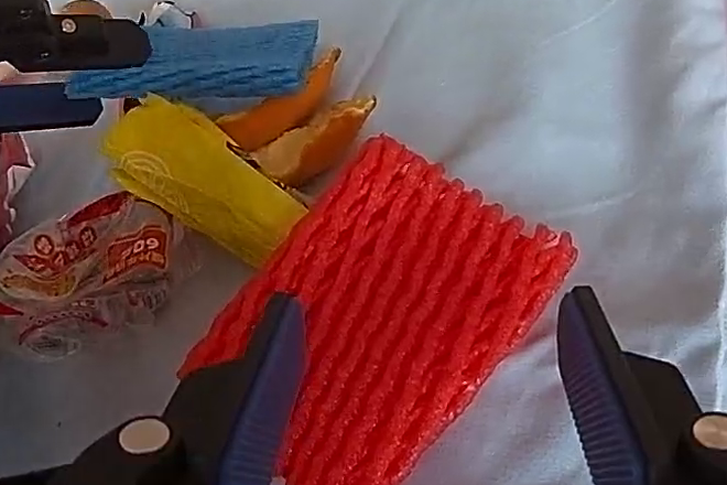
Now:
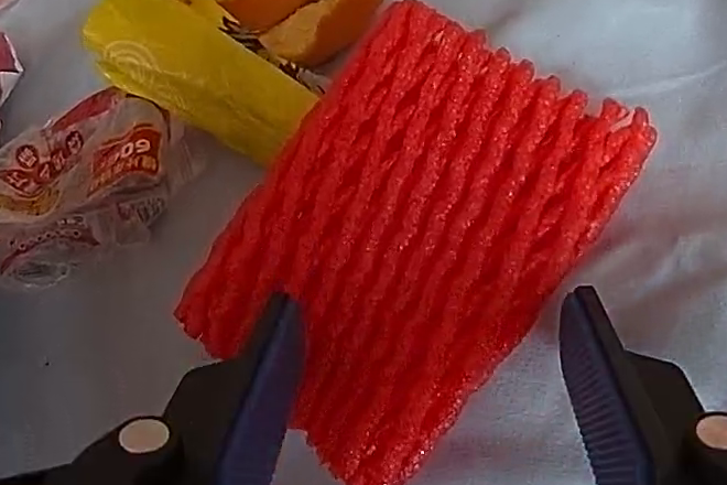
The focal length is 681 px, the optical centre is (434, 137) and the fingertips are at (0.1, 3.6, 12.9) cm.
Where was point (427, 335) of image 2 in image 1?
[391, 402]
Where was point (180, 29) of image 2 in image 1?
[189, 143]
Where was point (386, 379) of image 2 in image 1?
[356, 436]
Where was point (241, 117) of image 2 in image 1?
[239, 221]
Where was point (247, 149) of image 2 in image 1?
[241, 251]
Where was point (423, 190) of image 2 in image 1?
[388, 287]
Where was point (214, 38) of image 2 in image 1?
[219, 152]
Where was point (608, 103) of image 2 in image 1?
[540, 227]
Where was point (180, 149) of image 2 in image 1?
[181, 249]
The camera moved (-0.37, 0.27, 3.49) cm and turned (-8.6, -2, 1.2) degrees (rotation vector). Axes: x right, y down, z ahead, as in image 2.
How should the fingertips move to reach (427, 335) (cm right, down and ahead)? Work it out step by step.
In image 1: (391, 402)
Lens distortion: too large to triangulate
Estimated depth: about 11.9 cm
Right of the camera = (x - centre x) * depth / focal length = (427 - 434) * 11.9 / 681 = -0.1 cm
Down from the camera = (y - centre y) * depth / focal length = (335 - 137) * 11.9 / 681 = 3.5 cm
Offset = (right, down, depth) - fingertips = (-0.1, 3.5, 11.9) - (0.1, 3.6, 12.9) = (-0.2, -0.1, -1.0) cm
Between the fingers? yes
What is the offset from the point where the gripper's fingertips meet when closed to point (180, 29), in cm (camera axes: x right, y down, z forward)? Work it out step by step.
In image 1: (189, 143)
Lens distortion: large, but it has little effect on this depth
Corrected for the turn = (189, 143) rotated by (8.6, 2, -1.2) degrees = (213, 46)
Shift in x = 213 - 180 = 33 px
Pixels from centre = 213 - 434 = -221 px
Depth = (focal length * move right - pixels from centre * move ahead) / shift = (681 * (-0.37) - (-221) * 3.49) / 33 = (-251.97 - (-771.29)) / 33 = 519.32 / 33 = 15.7 cm
Right of the camera: about -6.2 cm
Down from the camera: about -2.7 cm
Offset = (right, down, depth) - fingertips = (-6.2, -2.7, 15.7) - (0.1, 3.6, 12.9) = (-6.3, -6.3, 2.8) cm
Between the fingers? no
